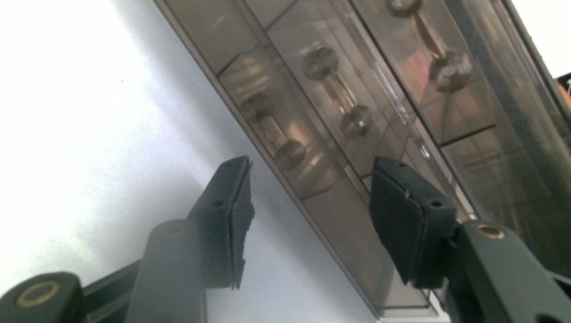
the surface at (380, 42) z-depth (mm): 96
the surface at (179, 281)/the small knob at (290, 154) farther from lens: small knob at (290, 154)
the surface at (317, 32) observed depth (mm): 104
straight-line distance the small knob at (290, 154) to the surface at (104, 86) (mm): 76
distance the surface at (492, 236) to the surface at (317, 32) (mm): 82
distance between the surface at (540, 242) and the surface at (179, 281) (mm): 103
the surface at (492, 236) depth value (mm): 62
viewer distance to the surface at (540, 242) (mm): 89
